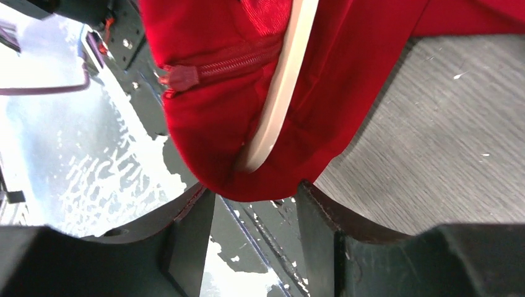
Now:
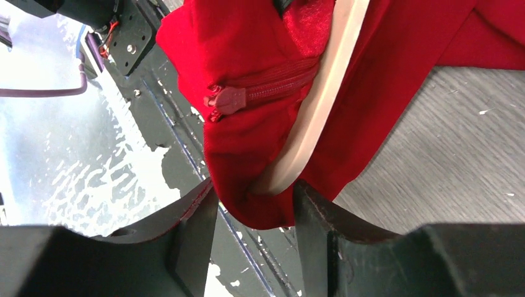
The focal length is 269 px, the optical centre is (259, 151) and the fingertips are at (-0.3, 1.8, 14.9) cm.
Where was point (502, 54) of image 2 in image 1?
[475, 19]
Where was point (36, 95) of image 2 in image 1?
[42, 92]
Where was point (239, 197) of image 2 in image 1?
[219, 175]
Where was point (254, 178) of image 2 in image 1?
[233, 156]
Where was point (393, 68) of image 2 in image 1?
[370, 40]
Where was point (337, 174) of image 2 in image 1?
[323, 149]
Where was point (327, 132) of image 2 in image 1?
[312, 110]
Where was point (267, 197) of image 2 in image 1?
[247, 173]
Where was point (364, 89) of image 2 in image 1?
[344, 63]
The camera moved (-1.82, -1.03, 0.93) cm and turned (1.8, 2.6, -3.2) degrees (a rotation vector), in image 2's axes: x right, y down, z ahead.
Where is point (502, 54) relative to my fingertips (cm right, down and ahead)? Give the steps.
In image 1: (475, 19)
Lens distortion: small
Corrected for the turn = (475, 19) rotated by (-1.8, -2.6, 3.2) degrees = (459, 45)
Parallax in x = 459 - 502 = -43 px
Pixels from centre = 459 - 259 = 200 px
Depth = (focal length · move right - pixels from centre · move ahead) / parallax = (269 · (-1.82) - 200 · 0.93) / (-43) = (-489.58 - 186) / (-43) = -675.58 / (-43) = 15.7 cm
Right of the camera ≈ 14.4 cm
Down from the camera ≈ -5.8 cm
From the fingertips = (right, down, depth) - fingertips = (14.4, -5.8, 15.7) - (-0.3, 1.8, 14.9) = (14.7, -7.6, 0.8) cm
Is that point where the fingertips would close? no
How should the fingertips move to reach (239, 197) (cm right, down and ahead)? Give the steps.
In image 1: (219, 175)
Lens distortion: small
Corrected for the turn = (219, 175) rotated by (-1.8, -2.6, 3.2) degrees = (205, 181)
Parallax in x = 205 - 239 = -34 px
Pixels from centre = 205 - 259 = -54 px
Depth = (focal length · move right - pixels from centre · move ahead) / parallax = (269 · (-1.82) - (-54) · 0.93) / (-34) = (-489.58 - (-50.22)) / (-34) = -439.36 / (-34) = 12.9 cm
Right of the camera = (x - centre x) · depth / focal length = (239 - 259) · 12.9 / 269 = -1.0 cm
Down from the camera = (y - centre y) · depth / focal length = (197 - 151) · 12.9 / 269 = 2.2 cm
From the fingertips = (right, down, depth) - fingertips = (-1.0, 2.2, 12.9) - (-0.3, 1.8, 14.9) = (-0.7, 0.4, -2.0) cm
Is that point where the fingertips would close? maybe
